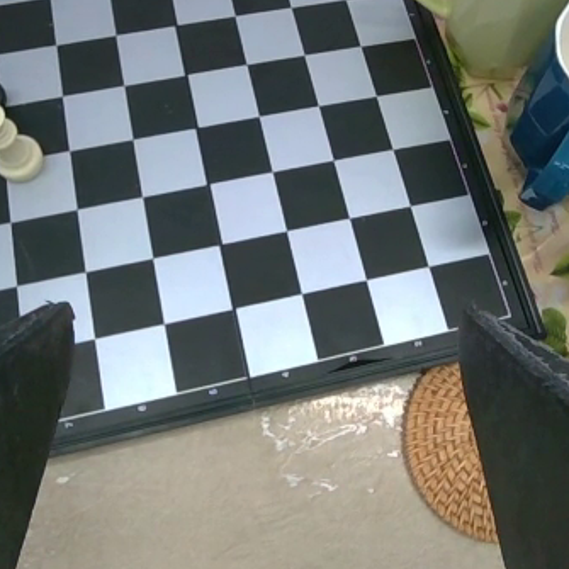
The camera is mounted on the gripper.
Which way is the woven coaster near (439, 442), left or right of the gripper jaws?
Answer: right
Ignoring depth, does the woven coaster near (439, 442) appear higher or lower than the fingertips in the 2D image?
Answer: lower
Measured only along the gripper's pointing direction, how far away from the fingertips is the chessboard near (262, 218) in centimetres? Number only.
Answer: 15.9
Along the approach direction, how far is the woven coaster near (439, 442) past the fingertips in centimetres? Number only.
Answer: 5.9
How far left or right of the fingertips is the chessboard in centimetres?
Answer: left: 1.2
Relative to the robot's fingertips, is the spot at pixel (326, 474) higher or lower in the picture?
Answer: lower
